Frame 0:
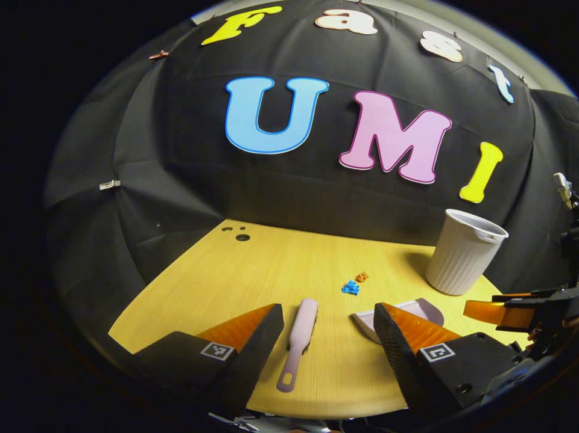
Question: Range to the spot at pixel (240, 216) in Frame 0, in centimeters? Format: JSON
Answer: {"result_cm": 80.8}

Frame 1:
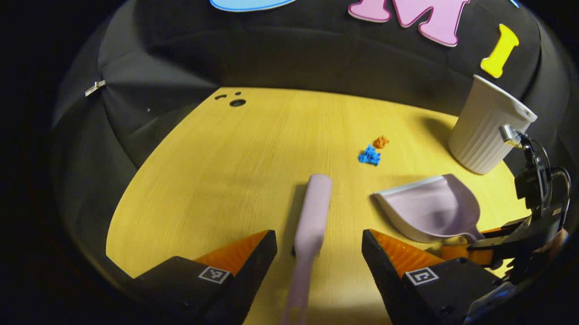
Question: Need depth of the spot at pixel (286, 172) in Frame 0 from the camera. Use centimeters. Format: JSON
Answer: {"result_cm": 68.4}

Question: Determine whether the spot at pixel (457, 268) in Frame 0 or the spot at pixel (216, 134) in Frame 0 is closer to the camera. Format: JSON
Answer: {"result": "spot at pixel (457, 268) in Frame 0"}

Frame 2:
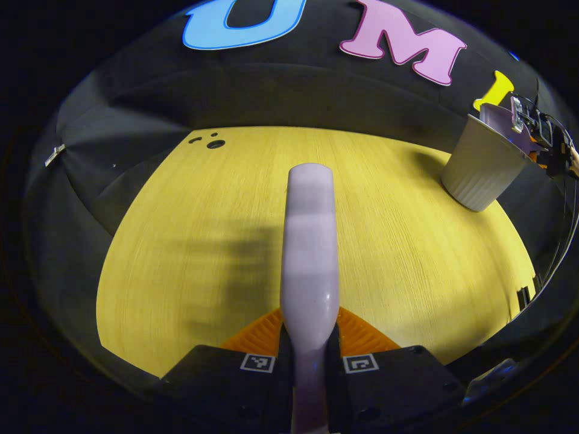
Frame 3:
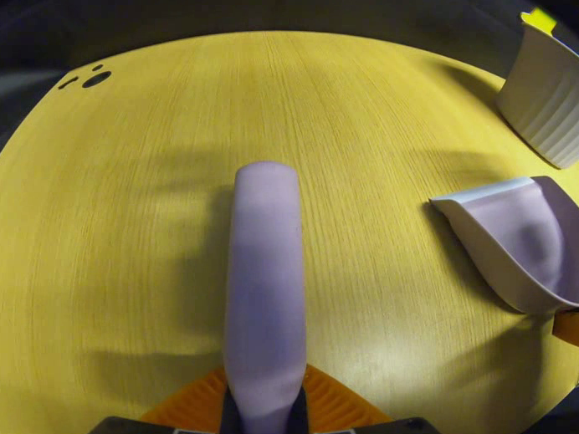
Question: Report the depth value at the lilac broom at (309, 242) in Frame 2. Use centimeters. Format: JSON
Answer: {"result_cm": 12.1}

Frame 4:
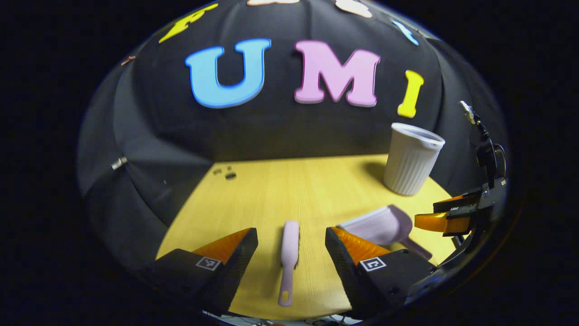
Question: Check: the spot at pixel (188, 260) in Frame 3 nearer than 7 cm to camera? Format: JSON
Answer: {"result": false}

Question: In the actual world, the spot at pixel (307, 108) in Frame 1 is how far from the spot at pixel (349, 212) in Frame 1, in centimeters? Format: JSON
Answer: {"result_cm": 34.9}

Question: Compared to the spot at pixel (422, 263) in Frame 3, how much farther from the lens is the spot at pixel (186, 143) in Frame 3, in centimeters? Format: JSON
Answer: {"result_cm": 4.4}

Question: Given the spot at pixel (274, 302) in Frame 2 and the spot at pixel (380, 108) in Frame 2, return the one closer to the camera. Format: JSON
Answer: {"result": "spot at pixel (274, 302) in Frame 2"}

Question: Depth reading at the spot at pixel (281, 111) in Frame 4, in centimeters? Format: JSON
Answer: {"result_cm": 55.7}

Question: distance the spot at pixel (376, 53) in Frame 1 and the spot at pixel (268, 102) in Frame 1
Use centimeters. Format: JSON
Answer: {"result_cm": 38.2}

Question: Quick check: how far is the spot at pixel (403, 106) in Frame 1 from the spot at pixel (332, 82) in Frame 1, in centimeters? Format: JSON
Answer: {"result_cm": 28.9}

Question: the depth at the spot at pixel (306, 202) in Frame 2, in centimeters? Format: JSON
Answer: {"result_cm": 13.6}

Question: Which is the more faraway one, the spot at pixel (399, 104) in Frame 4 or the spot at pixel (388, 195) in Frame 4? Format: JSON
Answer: {"result": "spot at pixel (399, 104) in Frame 4"}

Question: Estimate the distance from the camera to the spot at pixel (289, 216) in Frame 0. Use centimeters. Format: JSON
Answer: {"result_cm": 77.1}

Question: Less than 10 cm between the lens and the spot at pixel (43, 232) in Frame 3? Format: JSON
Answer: {"result": false}

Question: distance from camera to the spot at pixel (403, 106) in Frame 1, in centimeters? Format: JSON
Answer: {"result_cm": 54.4}

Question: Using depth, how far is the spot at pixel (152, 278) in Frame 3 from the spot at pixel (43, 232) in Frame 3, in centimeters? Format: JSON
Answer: {"result_cm": 14.1}

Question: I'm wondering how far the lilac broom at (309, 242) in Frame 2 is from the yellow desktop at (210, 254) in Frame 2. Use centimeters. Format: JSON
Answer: {"result_cm": 21.4}

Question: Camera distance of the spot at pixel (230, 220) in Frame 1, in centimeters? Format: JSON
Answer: {"result_cm": 25.5}

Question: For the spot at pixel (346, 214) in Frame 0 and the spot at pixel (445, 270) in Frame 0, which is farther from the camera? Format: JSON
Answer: {"result": "spot at pixel (346, 214) in Frame 0"}

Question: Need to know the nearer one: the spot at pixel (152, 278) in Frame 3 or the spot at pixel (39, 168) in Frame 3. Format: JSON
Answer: {"result": "spot at pixel (152, 278) in Frame 3"}

